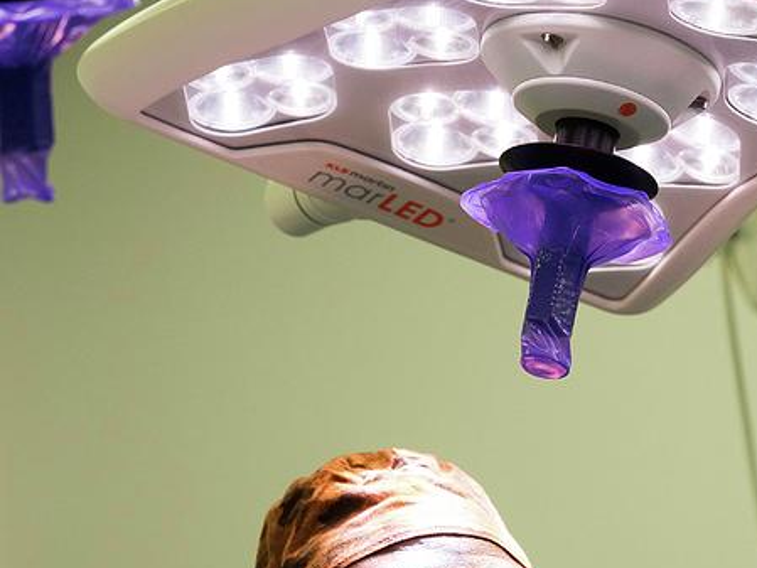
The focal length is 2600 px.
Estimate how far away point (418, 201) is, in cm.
134.6
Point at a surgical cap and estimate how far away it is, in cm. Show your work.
Pixel: (365, 525)
Edge pixels: (257, 562), (476, 484)
Size in the image = √((476 - 257)² + (562 - 484)²) = 232 px
Physical size ≈ 14.9 cm
Depth = focal length × physical size / size in the image = 2600 × 14.9 / 232 = 167.0 cm
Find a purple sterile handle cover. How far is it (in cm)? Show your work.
Pixel: (563, 245)
Edge pixels: (540, 376), (579, 172)
Size in the image = √((579 - 540)² + (376 - 172)²) = 208 px
Physical size ≈ 10.3 cm
Depth = focal length × physical size / size in the image = 2600 × 10.3 / 208 = 128.8 cm
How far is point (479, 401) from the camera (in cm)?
321.9
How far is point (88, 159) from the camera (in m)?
3.239
